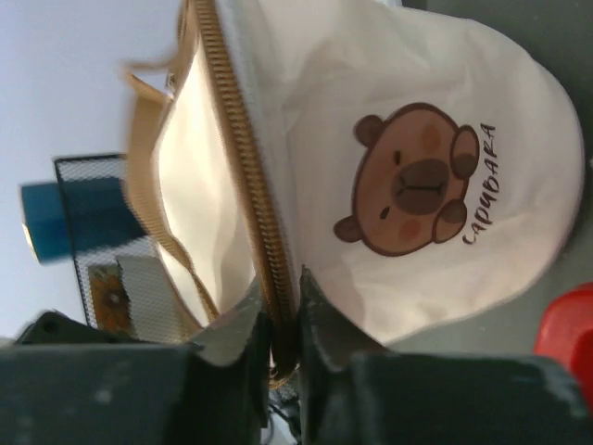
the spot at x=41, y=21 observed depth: 0.503 meters
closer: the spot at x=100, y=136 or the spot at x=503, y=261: the spot at x=503, y=261
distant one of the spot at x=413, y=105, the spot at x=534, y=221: the spot at x=534, y=221
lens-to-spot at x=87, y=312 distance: 0.324 meters
